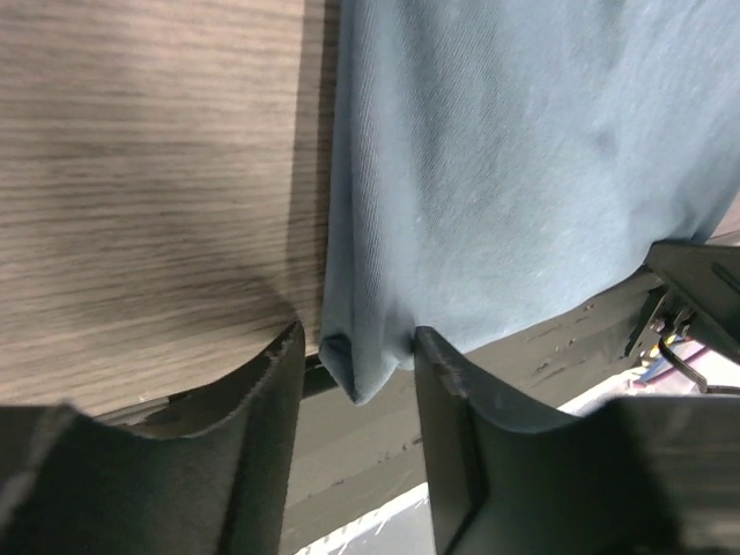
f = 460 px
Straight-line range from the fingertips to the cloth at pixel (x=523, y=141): 88 millimetres.
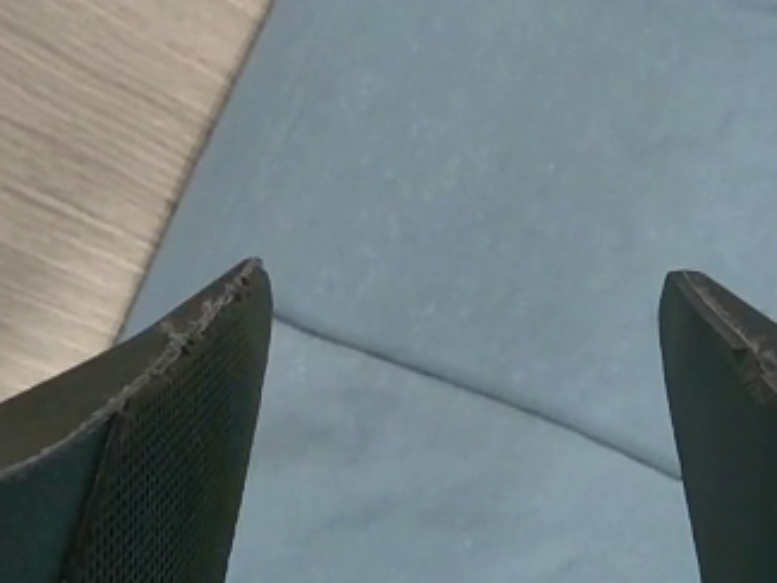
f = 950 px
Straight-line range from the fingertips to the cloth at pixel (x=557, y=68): 221 millimetres.
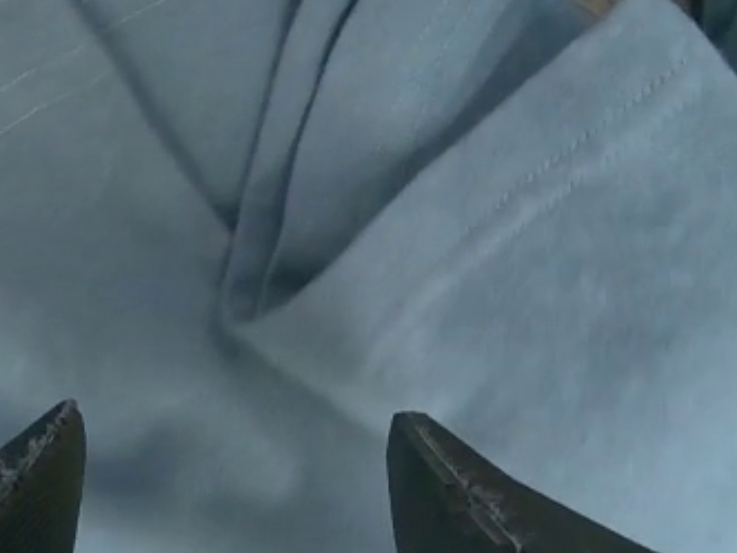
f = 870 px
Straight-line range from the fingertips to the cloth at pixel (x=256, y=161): 57 millimetres.
